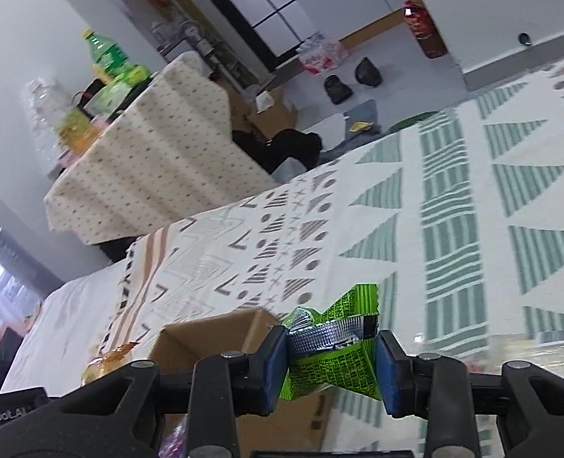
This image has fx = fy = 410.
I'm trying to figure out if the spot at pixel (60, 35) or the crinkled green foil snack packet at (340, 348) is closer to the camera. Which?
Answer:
the crinkled green foil snack packet at (340, 348)
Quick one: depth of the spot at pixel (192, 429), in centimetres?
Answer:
6.5 centimetres
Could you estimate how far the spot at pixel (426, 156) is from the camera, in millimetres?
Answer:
464 millimetres
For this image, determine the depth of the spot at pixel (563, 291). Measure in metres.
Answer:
0.239 metres
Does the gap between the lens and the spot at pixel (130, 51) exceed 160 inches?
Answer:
nope
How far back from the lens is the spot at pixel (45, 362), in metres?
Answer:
0.922 metres
